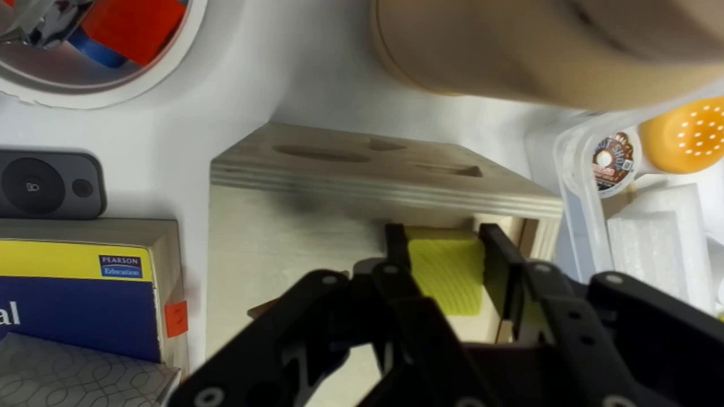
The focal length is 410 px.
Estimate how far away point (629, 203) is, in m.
0.302
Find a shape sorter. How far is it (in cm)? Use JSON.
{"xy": [271, 232], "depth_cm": 16.7}
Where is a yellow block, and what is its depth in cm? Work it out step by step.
Pixel: (447, 277)
Endpoints: (445, 238), (452, 316)
Span in the image = √((452 − 445)² + (316 − 238)²) = 78 px
True span ≈ 3.1 cm
Depth = focal length × true span / span in the image = 410 × 3.1 / 78 = 16.3 cm
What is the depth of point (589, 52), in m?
0.086
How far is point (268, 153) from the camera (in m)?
0.180
